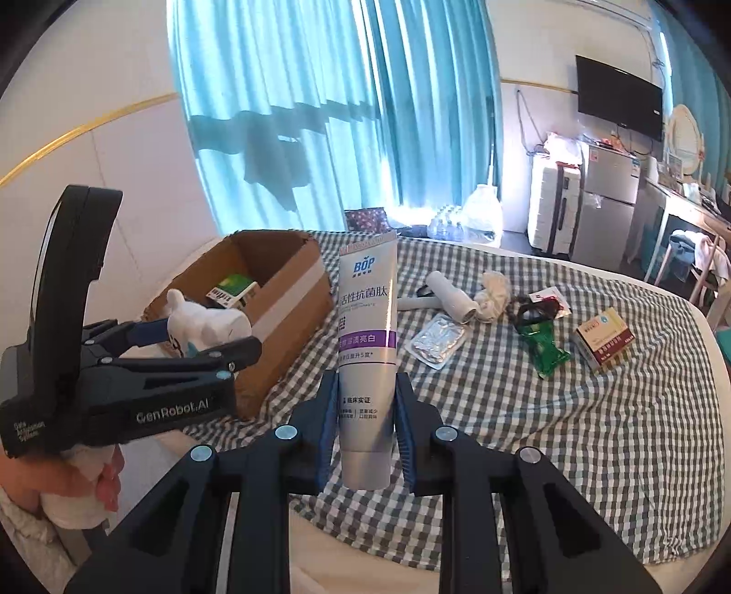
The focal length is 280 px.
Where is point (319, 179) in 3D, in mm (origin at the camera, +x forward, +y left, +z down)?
(1404, 252, -685)

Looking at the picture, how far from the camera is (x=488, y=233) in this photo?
1.569 metres

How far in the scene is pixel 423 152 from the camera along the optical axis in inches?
76.47

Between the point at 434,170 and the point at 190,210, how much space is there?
1844 millimetres

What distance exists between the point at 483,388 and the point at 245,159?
3.694 ft

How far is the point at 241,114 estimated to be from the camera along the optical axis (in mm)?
856

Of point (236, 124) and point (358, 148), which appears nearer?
point (236, 124)

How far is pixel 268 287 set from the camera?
357 mm

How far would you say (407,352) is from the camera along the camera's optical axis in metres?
0.422

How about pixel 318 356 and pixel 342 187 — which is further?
pixel 342 187

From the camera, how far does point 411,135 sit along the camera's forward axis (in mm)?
1879

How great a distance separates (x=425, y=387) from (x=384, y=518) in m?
0.183

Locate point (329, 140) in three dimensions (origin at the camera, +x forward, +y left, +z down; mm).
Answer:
(1338, 199, -903)

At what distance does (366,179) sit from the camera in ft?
6.354

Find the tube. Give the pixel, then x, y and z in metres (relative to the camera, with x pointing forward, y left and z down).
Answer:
(368, 347), at (0.110, -0.001, 0.016)

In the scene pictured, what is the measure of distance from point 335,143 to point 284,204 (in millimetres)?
683

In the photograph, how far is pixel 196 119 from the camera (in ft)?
2.412

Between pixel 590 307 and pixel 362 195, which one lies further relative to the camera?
pixel 362 195
